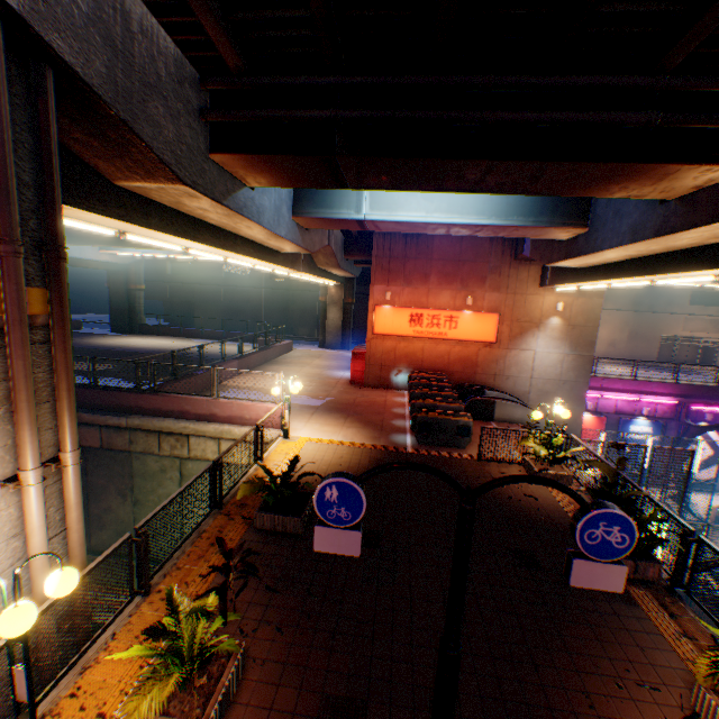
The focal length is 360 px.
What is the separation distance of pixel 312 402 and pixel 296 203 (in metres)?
8.84

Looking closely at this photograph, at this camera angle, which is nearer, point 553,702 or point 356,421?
point 553,702

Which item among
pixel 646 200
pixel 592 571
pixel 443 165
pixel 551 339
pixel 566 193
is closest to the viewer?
pixel 592 571

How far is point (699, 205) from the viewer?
23.2 ft

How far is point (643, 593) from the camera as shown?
6.63m

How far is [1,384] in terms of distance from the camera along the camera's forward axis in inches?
167

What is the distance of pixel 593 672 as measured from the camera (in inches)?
202

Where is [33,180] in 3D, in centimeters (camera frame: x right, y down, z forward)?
(-390, -214, 430)

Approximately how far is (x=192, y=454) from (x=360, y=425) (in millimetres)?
6517

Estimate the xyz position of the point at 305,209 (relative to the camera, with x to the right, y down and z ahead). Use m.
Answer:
(-1.87, -5.14, 12.32)

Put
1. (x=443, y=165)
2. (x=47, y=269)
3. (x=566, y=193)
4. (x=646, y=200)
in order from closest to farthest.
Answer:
(x=47, y=269) < (x=443, y=165) < (x=566, y=193) < (x=646, y=200)

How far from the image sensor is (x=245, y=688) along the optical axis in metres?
4.64

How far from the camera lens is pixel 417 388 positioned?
1639cm

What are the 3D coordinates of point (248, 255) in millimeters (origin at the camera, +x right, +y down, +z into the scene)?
(-3855, -3620, 12523)

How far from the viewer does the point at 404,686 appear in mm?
4773

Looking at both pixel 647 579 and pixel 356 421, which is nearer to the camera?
pixel 647 579

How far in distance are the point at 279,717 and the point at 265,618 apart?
1425mm

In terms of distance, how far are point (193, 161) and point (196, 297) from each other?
4464 centimetres

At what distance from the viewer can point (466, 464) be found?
11555mm

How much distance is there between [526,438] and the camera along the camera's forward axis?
11.0 meters

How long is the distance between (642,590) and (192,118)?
11.9 metres

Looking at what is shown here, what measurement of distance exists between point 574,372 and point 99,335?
39630mm

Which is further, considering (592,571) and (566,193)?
(566,193)
